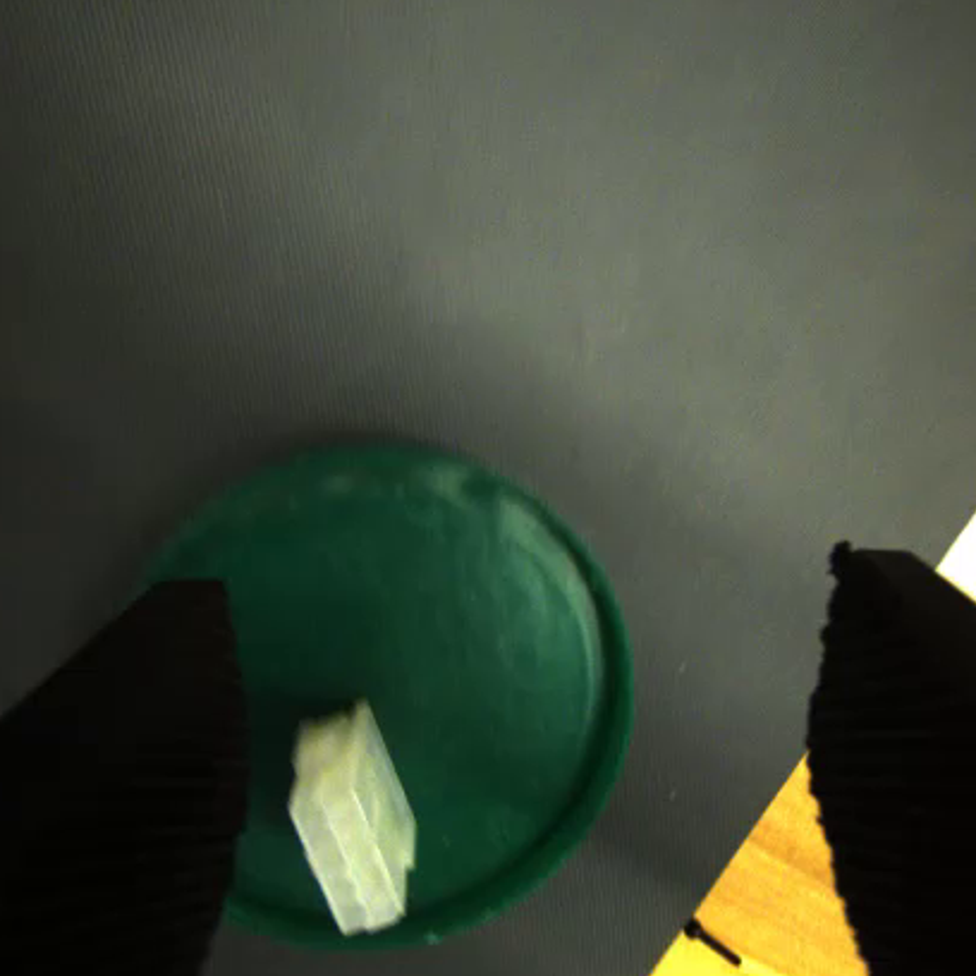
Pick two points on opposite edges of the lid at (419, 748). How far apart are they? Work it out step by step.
Physical size ≈ 7.6 cm
Edge pixels: (351, 445), (461, 930)
Size in pixels = √((461 - 351)² + (930 - 445)²) = 497 px
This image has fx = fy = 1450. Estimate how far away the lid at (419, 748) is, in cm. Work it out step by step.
Depth = focal length × physical size / size in pixels = 1450 × 7.6 / 497 = 22.2 cm
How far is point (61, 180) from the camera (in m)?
0.20
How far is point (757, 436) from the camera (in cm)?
21.6
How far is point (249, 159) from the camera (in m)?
0.20
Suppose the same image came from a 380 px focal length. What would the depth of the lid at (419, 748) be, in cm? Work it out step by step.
Depth = focal length × physical size / size in pixels = 380 × 7.6 / 497 = 5.8 cm
